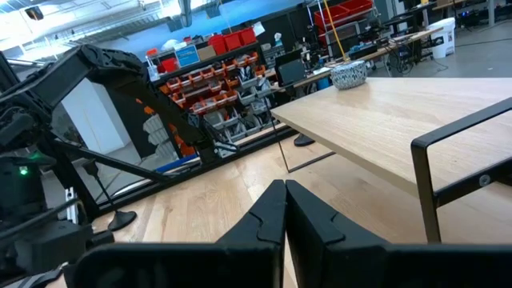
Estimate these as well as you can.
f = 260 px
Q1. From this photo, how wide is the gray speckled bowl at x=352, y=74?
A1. 4.0 centimetres

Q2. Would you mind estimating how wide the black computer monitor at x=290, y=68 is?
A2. 27.5 centimetres

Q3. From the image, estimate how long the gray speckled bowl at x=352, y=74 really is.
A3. 5.7 centimetres

